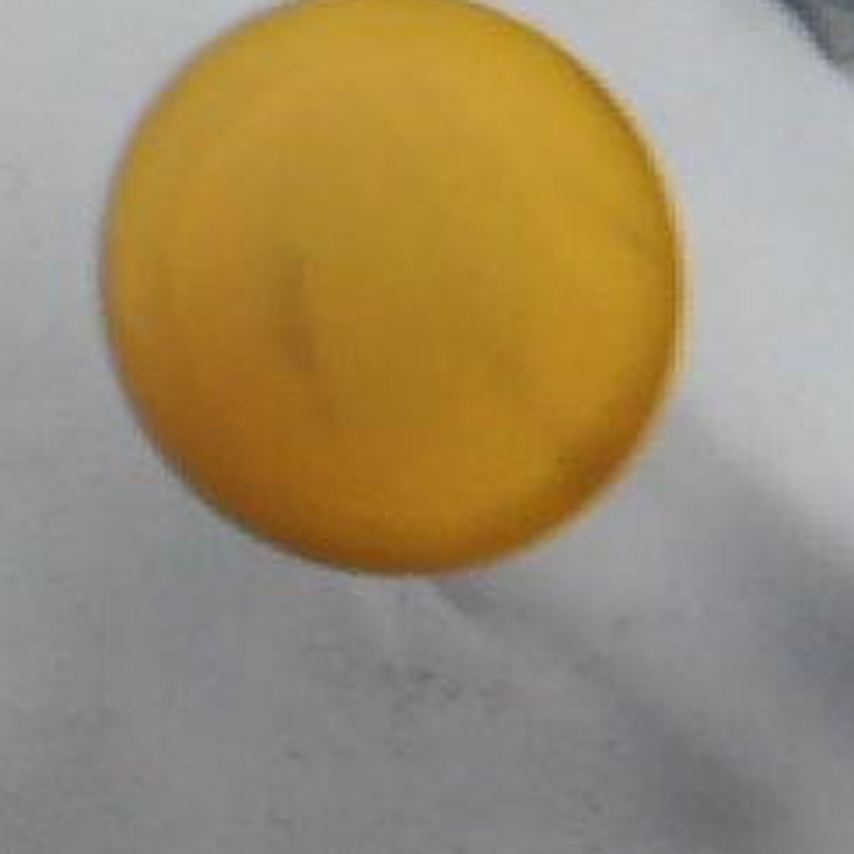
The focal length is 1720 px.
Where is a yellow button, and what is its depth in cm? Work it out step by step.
Position in the image: (393, 236)
Edges: (103, 278), (680, 278)
Apparent span = 680 - 103 = 577 px
Real span ≈ 3.8 cm
Depth = focal length · real span / apparent span = 1720 · 3.8 / 577 = 11.3 cm
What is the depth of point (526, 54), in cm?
11.3
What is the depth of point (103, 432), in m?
0.183
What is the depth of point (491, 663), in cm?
18.8
